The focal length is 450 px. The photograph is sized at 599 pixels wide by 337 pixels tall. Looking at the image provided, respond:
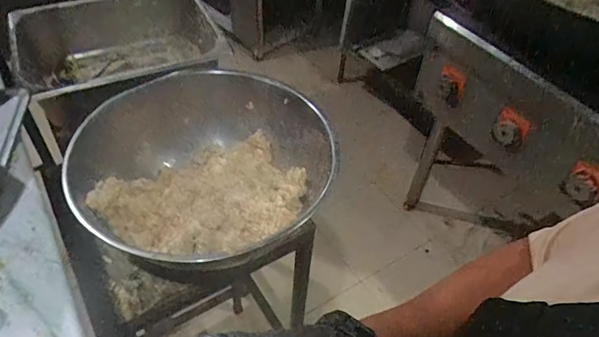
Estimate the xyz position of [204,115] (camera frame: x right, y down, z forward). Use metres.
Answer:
(-0.138, -0.077, 0.654)

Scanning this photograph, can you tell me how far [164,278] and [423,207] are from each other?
3.699 ft

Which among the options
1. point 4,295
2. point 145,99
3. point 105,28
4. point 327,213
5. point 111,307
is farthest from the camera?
point 327,213

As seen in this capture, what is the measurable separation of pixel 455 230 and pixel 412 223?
0.161 meters

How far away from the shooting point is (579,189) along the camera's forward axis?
818 mm

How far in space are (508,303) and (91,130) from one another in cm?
50.6

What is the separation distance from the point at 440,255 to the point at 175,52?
3.375 feet

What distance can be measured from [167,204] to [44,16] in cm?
45.7

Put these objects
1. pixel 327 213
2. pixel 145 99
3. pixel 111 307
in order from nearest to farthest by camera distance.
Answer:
pixel 111 307 < pixel 145 99 < pixel 327 213

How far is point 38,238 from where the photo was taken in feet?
1.352

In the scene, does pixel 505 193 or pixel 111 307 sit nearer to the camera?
pixel 111 307

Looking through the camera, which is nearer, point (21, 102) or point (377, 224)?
point (21, 102)

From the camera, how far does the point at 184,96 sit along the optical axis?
2.091 ft

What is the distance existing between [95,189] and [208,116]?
0.194m

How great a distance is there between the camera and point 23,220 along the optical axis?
1.388 feet

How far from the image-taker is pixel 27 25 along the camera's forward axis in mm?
745

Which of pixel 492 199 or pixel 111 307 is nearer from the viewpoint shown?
pixel 111 307

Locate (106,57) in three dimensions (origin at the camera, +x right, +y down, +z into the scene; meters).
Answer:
(-0.354, -0.203, 0.825)

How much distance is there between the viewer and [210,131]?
66.1 cm

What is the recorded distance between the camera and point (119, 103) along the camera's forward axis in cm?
59.0

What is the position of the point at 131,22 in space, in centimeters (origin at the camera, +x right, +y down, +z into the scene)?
(-30.9, -26.8, 82.8)

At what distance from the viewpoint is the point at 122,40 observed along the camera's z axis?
82.9 cm

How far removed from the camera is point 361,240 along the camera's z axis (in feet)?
4.620
